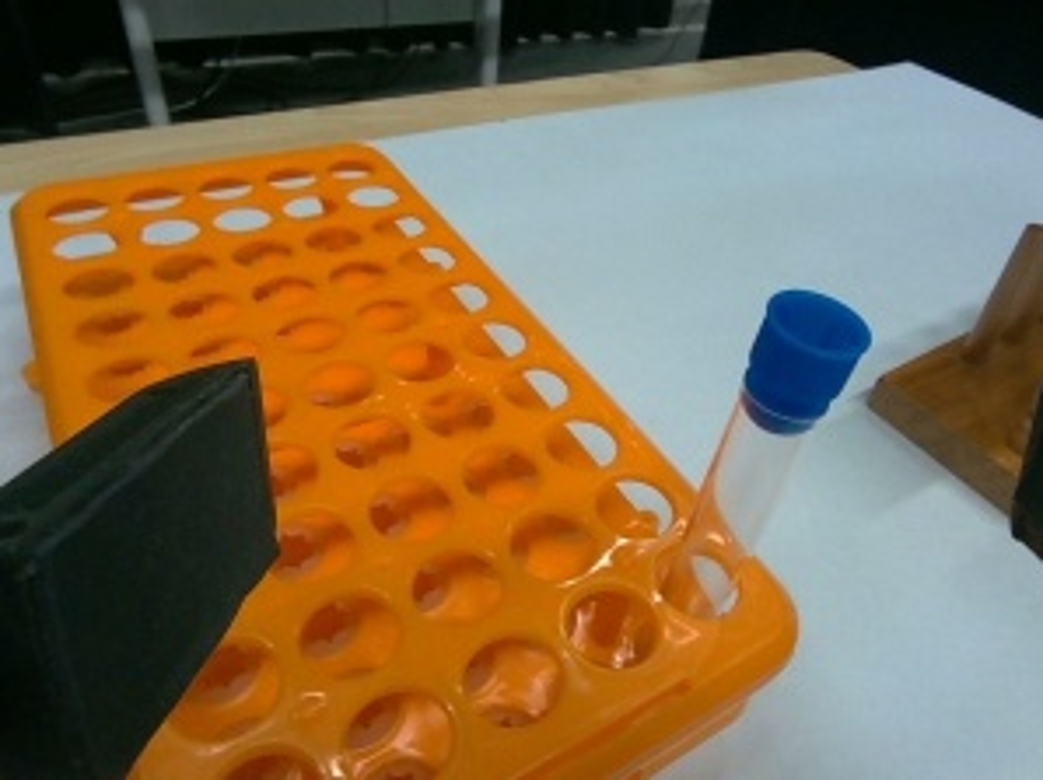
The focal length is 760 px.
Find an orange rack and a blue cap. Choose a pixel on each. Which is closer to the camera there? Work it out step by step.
Orange rack: at (460, 641), depth ≈ 14.5 cm
Blue cap: at (810, 344), depth ≈ 11.3 cm
Compare the depths: 11.3 < 14.5
Closer to the camera: blue cap
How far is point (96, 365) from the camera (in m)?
0.187
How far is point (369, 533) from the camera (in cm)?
16.0
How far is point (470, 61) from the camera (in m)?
2.256
